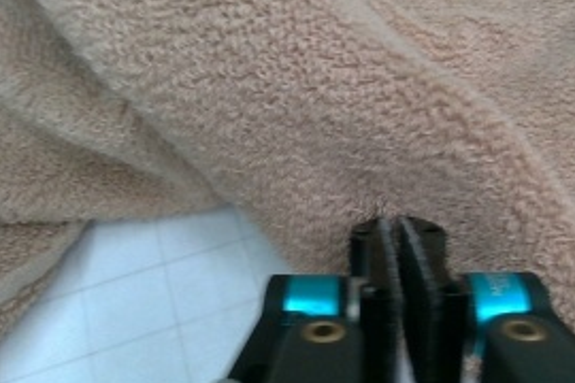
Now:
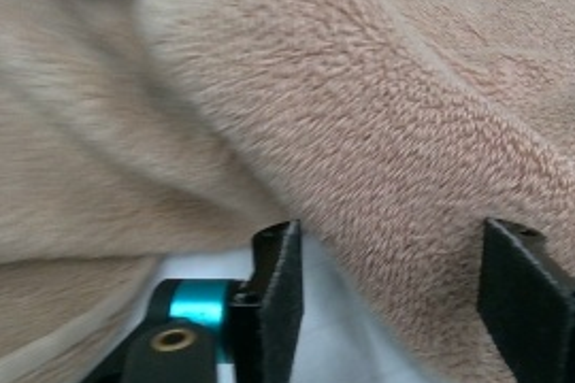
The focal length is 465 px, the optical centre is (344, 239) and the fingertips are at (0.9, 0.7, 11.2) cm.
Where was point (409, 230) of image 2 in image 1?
[325, 190]
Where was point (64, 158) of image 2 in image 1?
out of view
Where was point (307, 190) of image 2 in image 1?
[215, 155]
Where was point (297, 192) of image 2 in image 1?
[205, 157]
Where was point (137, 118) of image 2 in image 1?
[37, 71]
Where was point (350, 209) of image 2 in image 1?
[263, 174]
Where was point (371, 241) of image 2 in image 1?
[291, 202]
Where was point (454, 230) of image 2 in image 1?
[371, 193]
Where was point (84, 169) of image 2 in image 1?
out of view
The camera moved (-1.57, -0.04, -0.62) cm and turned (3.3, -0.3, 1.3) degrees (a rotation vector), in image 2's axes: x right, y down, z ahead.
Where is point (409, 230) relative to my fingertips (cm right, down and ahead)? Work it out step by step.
Same point in image 1: (325, 190)
Lens distortion: small
Corrected for the turn = (325, 190) rotated by (-3.3, 0.3, -1.3) degrees = (327, 217)
Shift in x = 327 − 409 = -82 px
Pixels from centre = 327 − 344 = -17 px
Depth = (focal length × move right − pixels from centre × move ahead) / shift = (465 × (-1.57) − (-17) × (-0.62)) / (-82) = (-730.05 − 10.54) / (-82) = -740.59 / (-82) = 9.0 cm
Right of the camera = (x − centre x) × depth / focal length = (409 − 344) × 9.0 / 465 = 1.3 cm
Down from the camera = (y − centre y) × depth / focal length = (230 − 239) × 9.0 / 465 = -0.2 cm
Offset = (right, down, depth) − fingertips = (1.3, -0.2, 9.0) − (0.9, 0.7, 11.2) = (0.4, -0.9, -2.2) cm
If I closed now, would that point be between the fingertips? maybe
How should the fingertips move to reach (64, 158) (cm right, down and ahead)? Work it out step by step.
Same point in image 1: out of view, so can't triangulate
Depth ≈ 14.4 cm
Right of the camera = (x − centre x) × depth / focal length = (64 − 344) × 14.4 / 465 = -8.7 cm
Down from the camera = (y − centre y) × depth / focal length = (158 − 239) × 14.4 / 465 = -2.5 cm
Offset = (right, down, depth) − fingertips = (-8.7, -2.5, 14.4) − (0.9, 0.7, 11.2) = (-9.6, -3.2, 3.2) cm
If I closed now, would that point be between the fingertips? no
